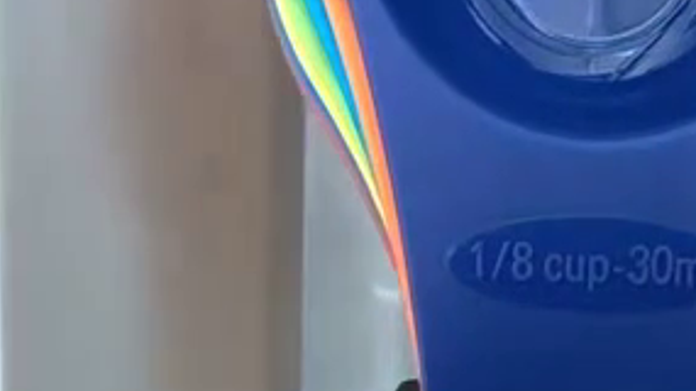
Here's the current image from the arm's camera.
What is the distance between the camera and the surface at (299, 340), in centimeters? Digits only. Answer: 17.2
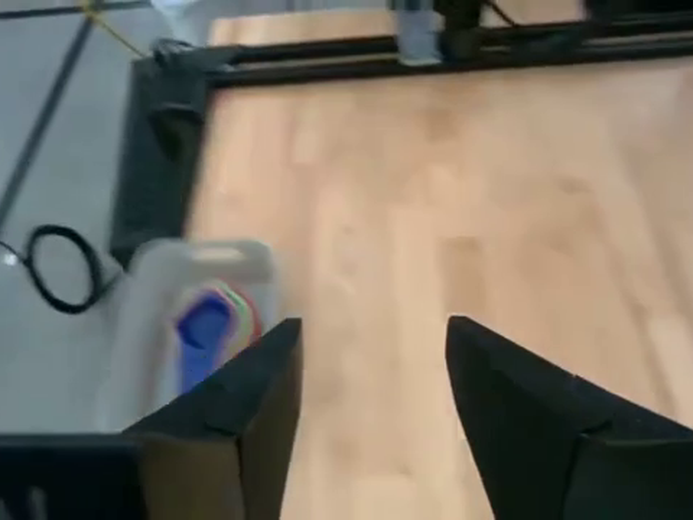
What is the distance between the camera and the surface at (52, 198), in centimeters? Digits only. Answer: 176.4
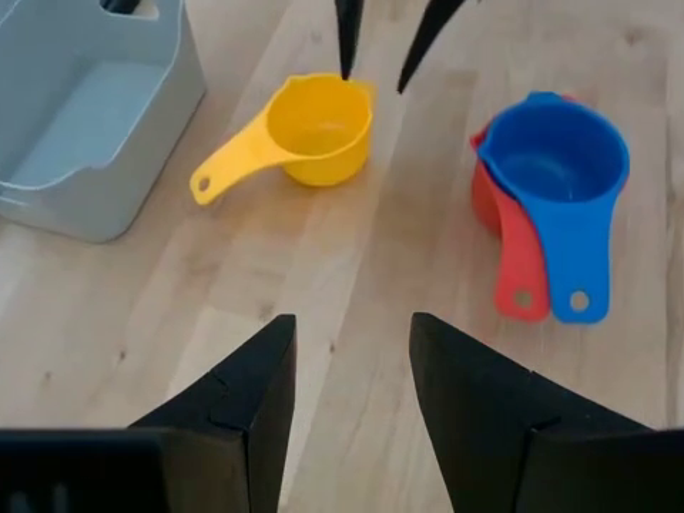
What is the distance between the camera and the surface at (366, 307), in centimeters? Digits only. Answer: 30.1
